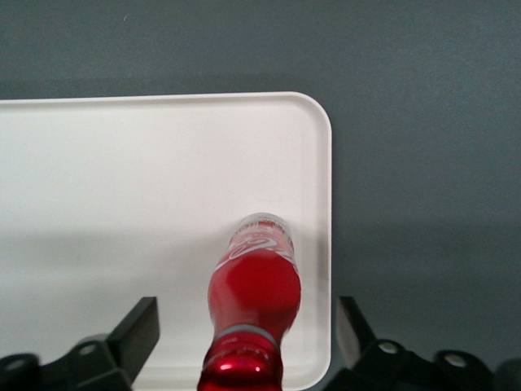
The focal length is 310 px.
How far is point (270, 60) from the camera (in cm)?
26.8
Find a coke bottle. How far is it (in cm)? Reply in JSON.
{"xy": [254, 289], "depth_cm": 14.4}
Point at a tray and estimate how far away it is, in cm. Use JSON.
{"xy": [127, 193], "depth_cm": 28.0}
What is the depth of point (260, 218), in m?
0.27
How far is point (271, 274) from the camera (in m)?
0.15
